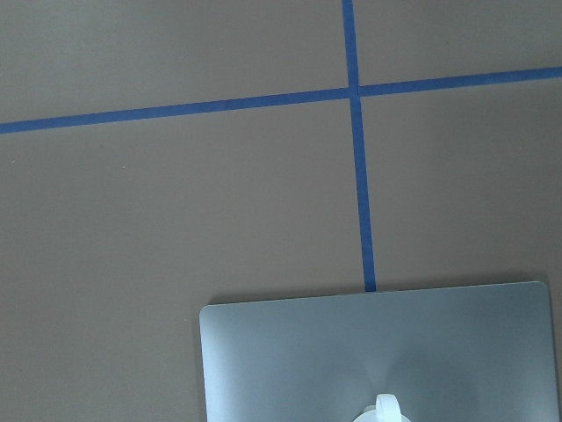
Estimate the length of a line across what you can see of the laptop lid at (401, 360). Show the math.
True span ≈ 30.4 cm
Opposite edges: (203, 374), (553, 351)
Span in pixels = √((553 − 203)² + (374 − 351)²) = 351 px
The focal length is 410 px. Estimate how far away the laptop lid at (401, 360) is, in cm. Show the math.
Depth = focal length × true span ÷ span in pixels = 410 × 30.4 ÷ 351 = 35.5 cm
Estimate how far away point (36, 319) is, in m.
0.390
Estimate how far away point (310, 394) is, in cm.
36.2
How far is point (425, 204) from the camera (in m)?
0.363
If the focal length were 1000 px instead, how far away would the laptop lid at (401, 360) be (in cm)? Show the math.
Depth = focal length × true span ÷ span in pixels = 1000 × 30.4 ÷ 351 = 86.6 cm
